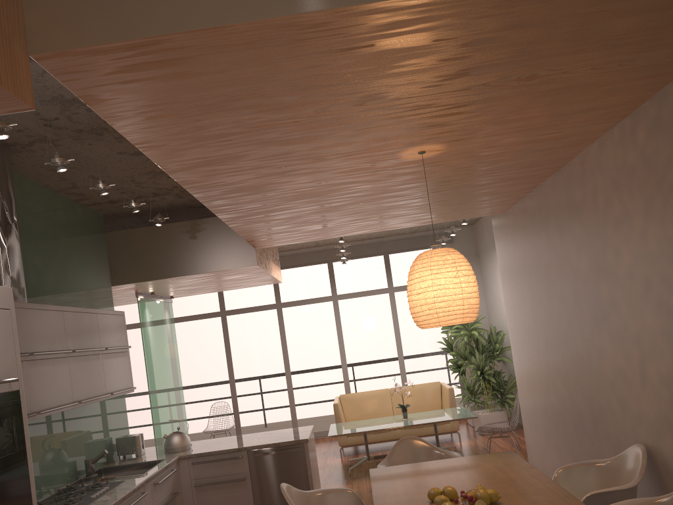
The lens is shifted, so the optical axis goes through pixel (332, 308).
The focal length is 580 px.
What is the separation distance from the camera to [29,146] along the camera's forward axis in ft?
13.4

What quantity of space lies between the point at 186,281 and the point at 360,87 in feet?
14.8

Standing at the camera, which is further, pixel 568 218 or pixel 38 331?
pixel 568 218

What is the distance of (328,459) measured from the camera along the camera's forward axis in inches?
334

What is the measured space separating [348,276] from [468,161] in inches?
264

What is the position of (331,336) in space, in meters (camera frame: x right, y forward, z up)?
(-0.01, 10.41, -0.49)

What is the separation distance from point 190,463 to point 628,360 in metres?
3.72

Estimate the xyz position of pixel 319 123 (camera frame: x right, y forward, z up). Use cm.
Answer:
(-6, 273, 87)

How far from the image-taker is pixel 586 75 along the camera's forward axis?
2593 mm

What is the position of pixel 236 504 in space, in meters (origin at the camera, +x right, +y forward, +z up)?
(-0.87, 5.26, -1.77)

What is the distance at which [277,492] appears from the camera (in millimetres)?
5244

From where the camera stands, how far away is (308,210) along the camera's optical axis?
4.55m

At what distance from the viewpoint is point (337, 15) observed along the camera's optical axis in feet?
5.99

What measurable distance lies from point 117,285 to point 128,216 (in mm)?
822

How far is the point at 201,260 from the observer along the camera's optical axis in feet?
19.9

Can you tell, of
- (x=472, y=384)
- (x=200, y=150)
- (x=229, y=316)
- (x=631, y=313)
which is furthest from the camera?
(x=229, y=316)

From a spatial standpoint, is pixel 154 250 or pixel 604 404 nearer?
pixel 604 404

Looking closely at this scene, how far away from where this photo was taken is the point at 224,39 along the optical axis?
1875 mm

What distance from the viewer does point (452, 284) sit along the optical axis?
3184 mm

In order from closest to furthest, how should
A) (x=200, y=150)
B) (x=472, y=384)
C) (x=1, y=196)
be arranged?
1. (x=200, y=150)
2. (x=1, y=196)
3. (x=472, y=384)

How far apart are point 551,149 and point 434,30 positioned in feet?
6.76

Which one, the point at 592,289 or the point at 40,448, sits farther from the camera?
the point at 40,448

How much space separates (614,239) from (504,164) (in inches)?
34.5
